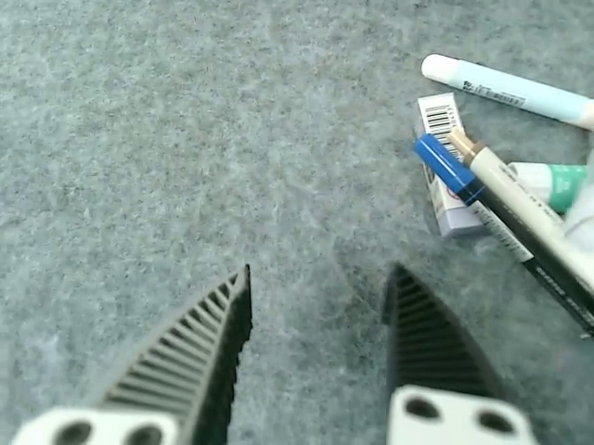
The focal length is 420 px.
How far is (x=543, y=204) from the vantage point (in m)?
0.162

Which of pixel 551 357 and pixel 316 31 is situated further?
pixel 316 31

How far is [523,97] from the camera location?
0.182 m

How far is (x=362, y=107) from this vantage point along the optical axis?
197mm

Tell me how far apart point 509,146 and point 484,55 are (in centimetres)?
4.7

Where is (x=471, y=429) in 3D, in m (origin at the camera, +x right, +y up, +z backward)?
(0.029, -0.034, -0.069)

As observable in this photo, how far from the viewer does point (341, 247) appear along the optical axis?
18.1cm

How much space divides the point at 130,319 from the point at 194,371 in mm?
109

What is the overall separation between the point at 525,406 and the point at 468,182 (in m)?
0.088

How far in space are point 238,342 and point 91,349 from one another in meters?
0.102

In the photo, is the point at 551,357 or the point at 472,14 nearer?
the point at 551,357

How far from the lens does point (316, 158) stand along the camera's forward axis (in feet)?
0.634

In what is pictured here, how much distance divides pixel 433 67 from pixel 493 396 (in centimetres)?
15.6

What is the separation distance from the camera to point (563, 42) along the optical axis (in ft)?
0.631

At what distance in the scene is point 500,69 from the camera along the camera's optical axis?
0.193 metres

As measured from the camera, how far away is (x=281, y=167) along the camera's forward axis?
0.194m

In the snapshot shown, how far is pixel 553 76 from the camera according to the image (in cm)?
18.9

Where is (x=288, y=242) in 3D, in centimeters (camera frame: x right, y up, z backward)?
(-0.4, -0.7, -18.5)

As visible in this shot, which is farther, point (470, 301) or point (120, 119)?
point (120, 119)

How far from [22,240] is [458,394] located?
201 mm

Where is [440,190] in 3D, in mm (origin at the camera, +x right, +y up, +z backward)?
(60, 15, -175)
